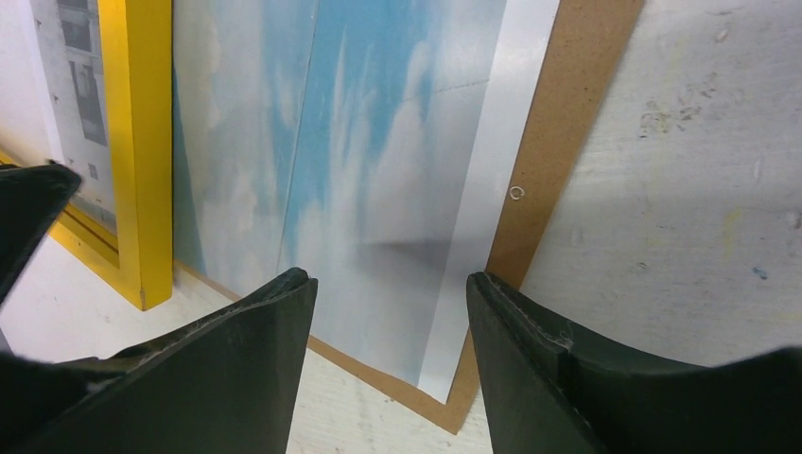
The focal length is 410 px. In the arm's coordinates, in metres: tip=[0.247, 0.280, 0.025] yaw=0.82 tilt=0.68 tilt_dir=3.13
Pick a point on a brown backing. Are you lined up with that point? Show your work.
Brown backing: at (594, 24)
Going straight down, the gripper lands at: (411, 257)
Error right in the picture ~ 0.053 m
Error up in the picture ~ 0.082 m
Picture right, in the arm's axes = (cos(yaw), sin(yaw)) = (cos(0.82), sin(0.82)) = (0.682, 0.731)
Picture up, in the arm's axes = (-sin(yaw), cos(yaw)) = (-0.731, 0.682)
Move = error right * picture right + error up * picture up = 0.053 * (0.682, 0.731) + 0.082 * (-0.731, 0.682) = (-0.024, 0.095) m
Goal = tip + move = (0.247, 0.280) + (-0.024, 0.095) = (0.223, 0.375) m
Length of the move = sqrt((-0.024)**2 + 0.095**2) = 0.098 m
Lined up (within 0.02 m)? 0.098 >= 0.02, so no
